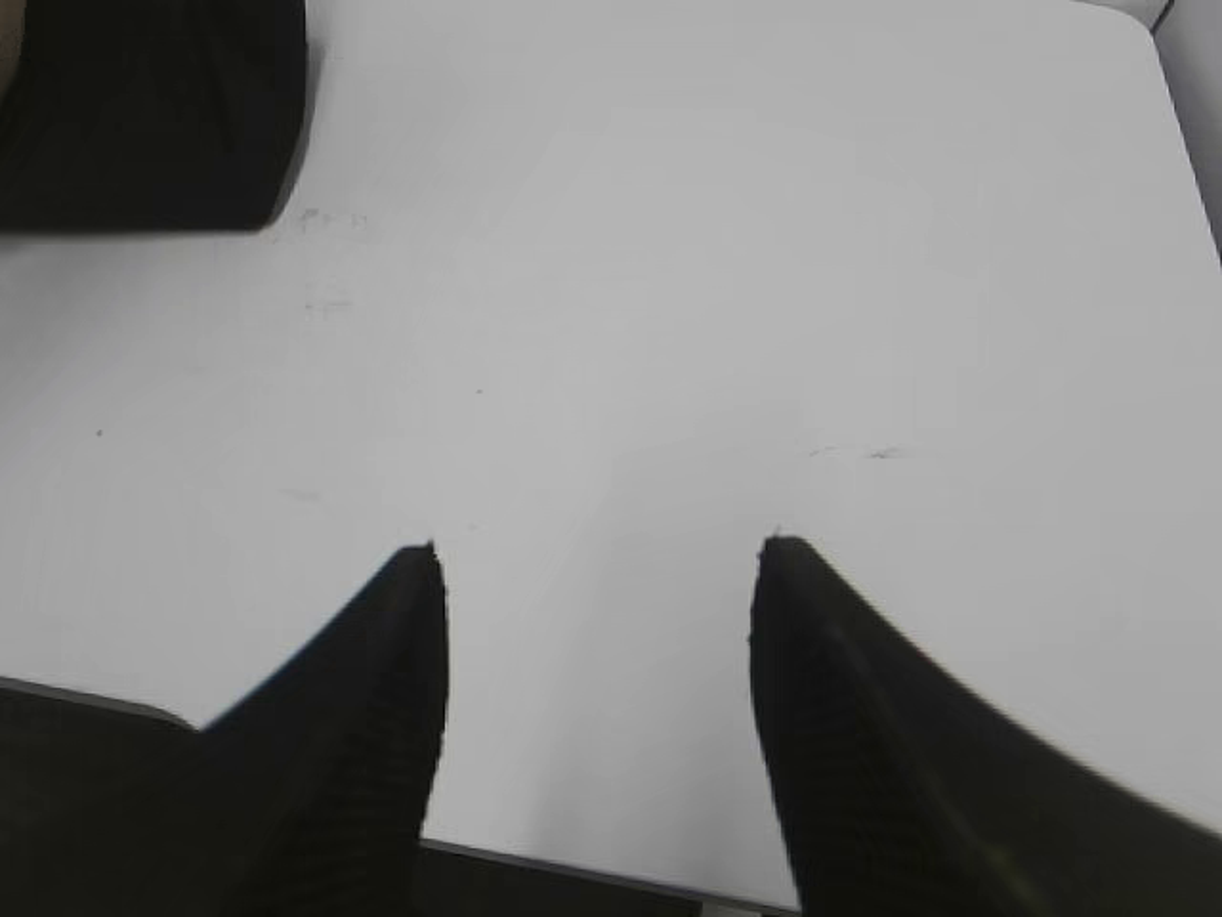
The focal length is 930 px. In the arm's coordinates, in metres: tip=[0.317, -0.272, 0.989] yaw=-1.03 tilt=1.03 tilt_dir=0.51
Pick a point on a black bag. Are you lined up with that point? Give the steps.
Black bag: at (144, 115)
Going straight down, the gripper lands at: (558, 885)
Offset right in the picture ≈ -0.177 m
Offset up in the picture ≈ 0.282 m
Picture right, in the arm's axes = (cos(yaw), sin(yaw)) = (cos(-1.03), sin(-1.03)) = (0.515, -0.857)
Picture up, in the arm's axes = (-sin(yaw), cos(yaw)) = (0.857, 0.515)
Move = offset right × picture right + offset up × picture up = -0.177 × (0.515, -0.857) + 0.282 × (0.857, 0.515) = (0.151, 0.297) m
Target = tip + move = (0.317, -0.272) + (0.151, 0.297) = (0.468, 0.025) m
Distance to move = √(0.151² + 0.297²) = 0.333 m
Lined up (within 0.02 m)? 0.333 ≥ 0.02, so no
